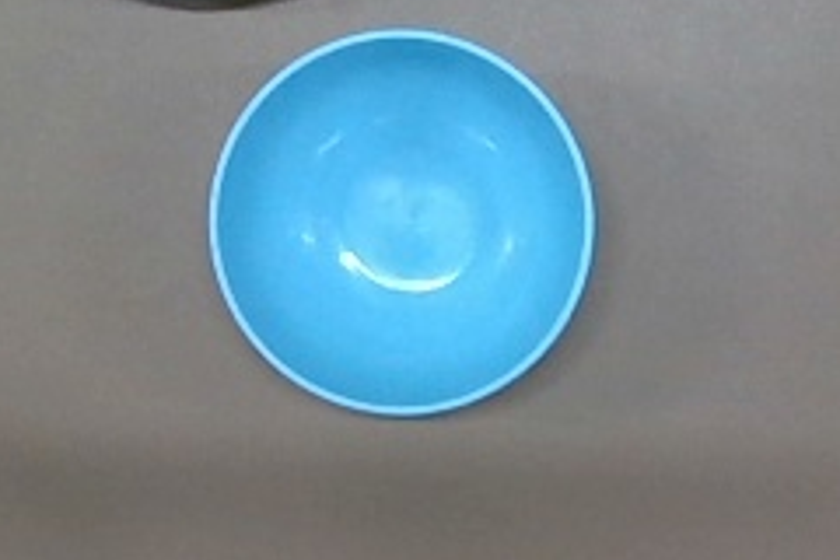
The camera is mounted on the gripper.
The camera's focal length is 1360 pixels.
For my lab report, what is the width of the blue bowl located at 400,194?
Roughly 5.4 inches.
